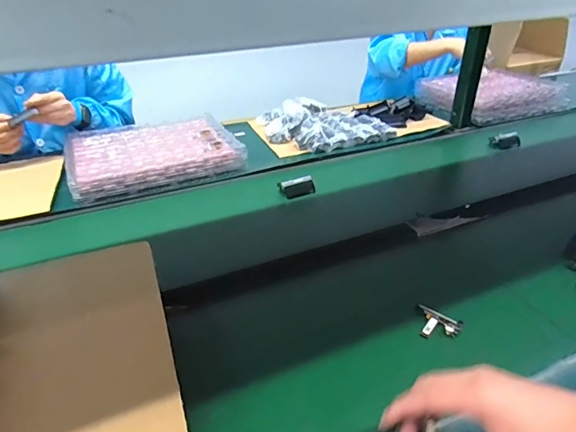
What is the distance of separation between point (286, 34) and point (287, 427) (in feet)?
1.417

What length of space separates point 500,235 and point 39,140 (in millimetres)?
1151

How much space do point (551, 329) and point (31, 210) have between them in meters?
0.905

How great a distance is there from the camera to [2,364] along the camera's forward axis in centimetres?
47.6

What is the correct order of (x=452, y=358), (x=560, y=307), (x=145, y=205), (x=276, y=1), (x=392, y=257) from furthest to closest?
(x=145, y=205), (x=392, y=257), (x=560, y=307), (x=452, y=358), (x=276, y=1)

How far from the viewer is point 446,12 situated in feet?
0.706

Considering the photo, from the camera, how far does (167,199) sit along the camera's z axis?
90.6 centimetres

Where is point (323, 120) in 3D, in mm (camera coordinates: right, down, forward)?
(102, -271, 1202)

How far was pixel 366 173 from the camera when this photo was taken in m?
1.097

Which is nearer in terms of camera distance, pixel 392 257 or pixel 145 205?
pixel 392 257

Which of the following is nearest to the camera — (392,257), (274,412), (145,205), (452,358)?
(274,412)

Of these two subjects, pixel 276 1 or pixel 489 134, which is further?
pixel 489 134

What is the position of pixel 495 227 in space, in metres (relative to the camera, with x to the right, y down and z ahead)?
(0.428, 0.023, 0.870)

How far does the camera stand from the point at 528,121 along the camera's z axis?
126.5 centimetres

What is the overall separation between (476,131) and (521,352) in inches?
27.65

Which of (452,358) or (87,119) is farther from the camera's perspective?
(87,119)

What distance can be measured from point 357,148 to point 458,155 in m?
0.273

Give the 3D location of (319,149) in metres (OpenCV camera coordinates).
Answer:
(0.079, -0.168, 1.065)

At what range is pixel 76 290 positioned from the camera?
0.551 metres

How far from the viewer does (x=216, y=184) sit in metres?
0.975

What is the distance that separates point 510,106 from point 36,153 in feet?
4.369

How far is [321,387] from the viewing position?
51.8cm

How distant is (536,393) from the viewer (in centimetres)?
32.9
